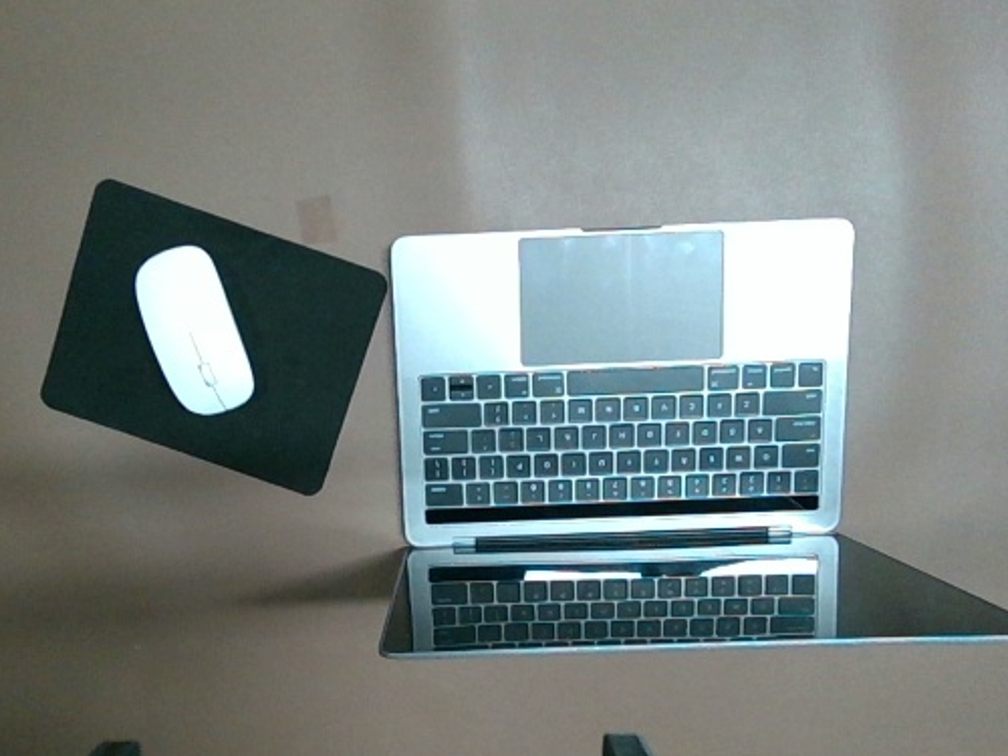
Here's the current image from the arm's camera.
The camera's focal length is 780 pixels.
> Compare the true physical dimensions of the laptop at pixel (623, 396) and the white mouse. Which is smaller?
white mouse
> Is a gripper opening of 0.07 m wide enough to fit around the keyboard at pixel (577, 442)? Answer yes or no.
No
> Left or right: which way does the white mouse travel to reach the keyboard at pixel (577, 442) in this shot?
right
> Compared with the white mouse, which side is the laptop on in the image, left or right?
right
